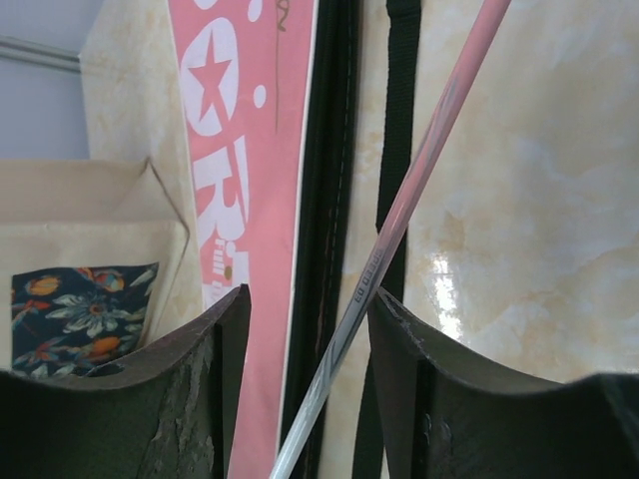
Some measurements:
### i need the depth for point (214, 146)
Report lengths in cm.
The camera is 34.0 cm from point (214, 146).

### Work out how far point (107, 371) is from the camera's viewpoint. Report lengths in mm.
I'd say 73 mm.

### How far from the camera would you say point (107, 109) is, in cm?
It's roughly 60.7 cm from the lens.

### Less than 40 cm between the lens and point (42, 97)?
no

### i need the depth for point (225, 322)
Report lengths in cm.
I'd estimate 10.4 cm.

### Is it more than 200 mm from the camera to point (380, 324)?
no

